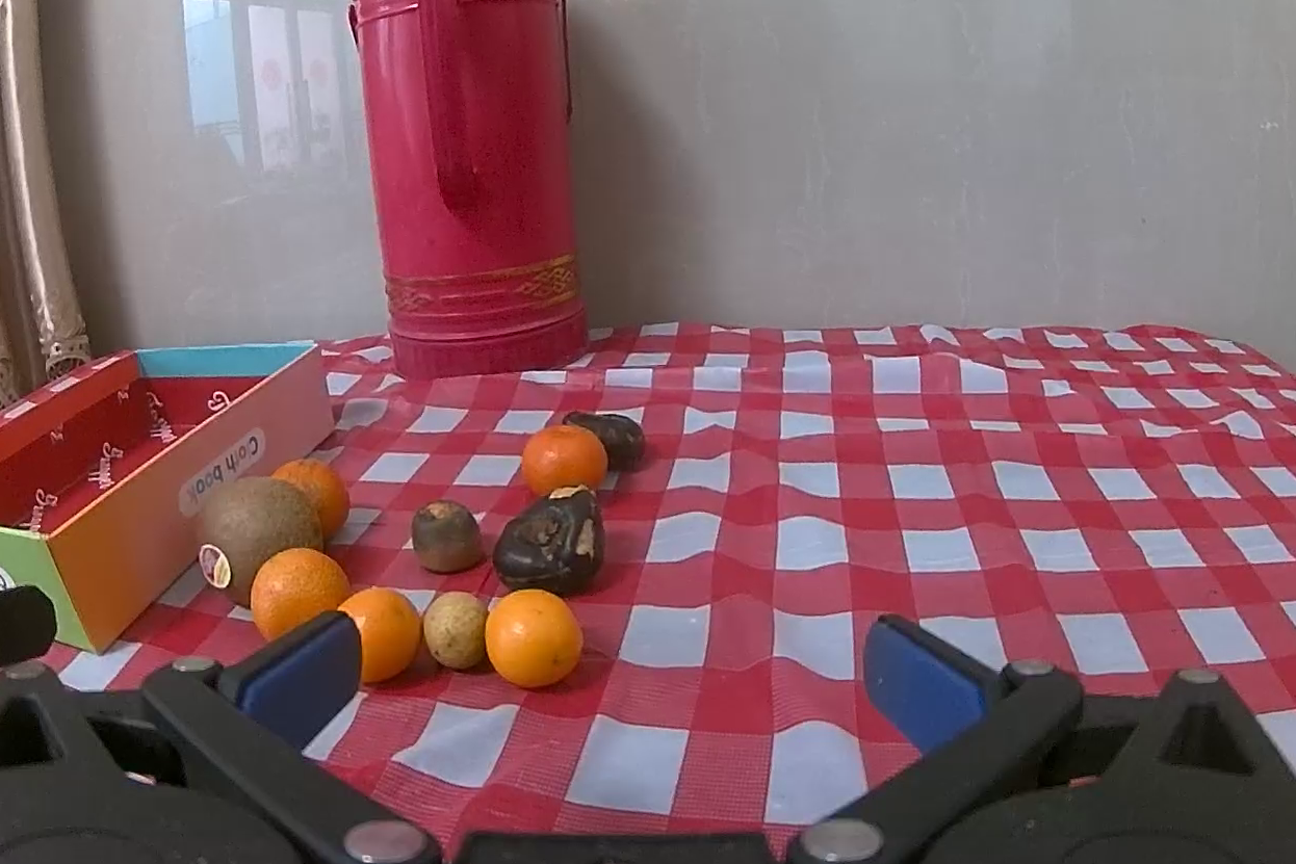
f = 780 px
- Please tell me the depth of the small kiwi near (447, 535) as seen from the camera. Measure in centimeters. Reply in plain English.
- From the lens, the small kiwi near (447, 535) is about 31.3 cm away.
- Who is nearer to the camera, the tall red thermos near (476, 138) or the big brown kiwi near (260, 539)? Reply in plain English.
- Looking at the tall red thermos near (476, 138) and the big brown kiwi near (260, 539), the camera sits closer to the big brown kiwi.
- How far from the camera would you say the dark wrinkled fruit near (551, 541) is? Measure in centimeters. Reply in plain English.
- From where the picture was taken, the dark wrinkled fruit near (551, 541) is about 29.6 cm away.
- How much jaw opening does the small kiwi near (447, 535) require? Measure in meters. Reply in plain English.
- The physical width of the small kiwi near (447, 535) comes out to 0.030 m.
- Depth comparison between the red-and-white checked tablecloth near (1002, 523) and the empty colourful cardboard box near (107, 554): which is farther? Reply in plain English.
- Seen from the camera, of the red-and-white checked tablecloth near (1002, 523) and the empty colourful cardboard box near (107, 554) the further one is the red-and-white checked tablecloth.
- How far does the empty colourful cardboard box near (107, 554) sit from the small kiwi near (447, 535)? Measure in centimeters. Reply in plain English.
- The empty colourful cardboard box near (107, 554) lies at a distance from the small kiwi near (447, 535) of about 15.0 cm.
